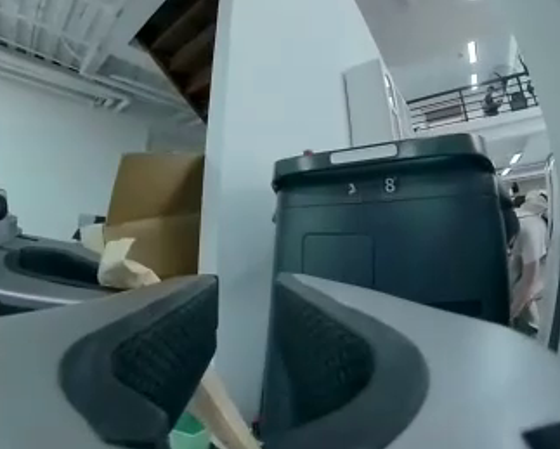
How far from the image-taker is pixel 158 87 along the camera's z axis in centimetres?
256.5

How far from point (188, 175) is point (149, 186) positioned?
14.1 centimetres

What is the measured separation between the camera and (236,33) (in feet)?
2.57

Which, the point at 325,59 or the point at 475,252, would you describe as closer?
the point at 475,252

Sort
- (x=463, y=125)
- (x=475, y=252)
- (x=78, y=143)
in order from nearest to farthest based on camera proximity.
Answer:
(x=475, y=252), (x=78, y=143), (x=463, y=125)

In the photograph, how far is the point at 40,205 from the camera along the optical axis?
221.1 centimetres

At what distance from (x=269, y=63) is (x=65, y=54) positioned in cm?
272.2

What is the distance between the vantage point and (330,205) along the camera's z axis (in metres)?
0.59

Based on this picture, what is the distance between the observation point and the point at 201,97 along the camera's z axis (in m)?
2.22

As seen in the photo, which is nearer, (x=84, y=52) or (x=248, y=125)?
(x=248, y=125)

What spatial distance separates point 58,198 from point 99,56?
167.3 cm

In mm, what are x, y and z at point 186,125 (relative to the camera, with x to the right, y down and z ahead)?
(-1424, -1455, 3569)

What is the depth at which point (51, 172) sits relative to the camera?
2257mm

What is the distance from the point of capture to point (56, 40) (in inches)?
63.24

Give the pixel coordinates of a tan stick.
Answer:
(226, 420)

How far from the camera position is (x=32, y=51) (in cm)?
163.6

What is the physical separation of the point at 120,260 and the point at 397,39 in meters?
5.69

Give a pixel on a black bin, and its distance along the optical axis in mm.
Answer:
(394, 224), 519 mm

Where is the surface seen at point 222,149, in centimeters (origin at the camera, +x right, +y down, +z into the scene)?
(-17.8, -22.8, 77.4)
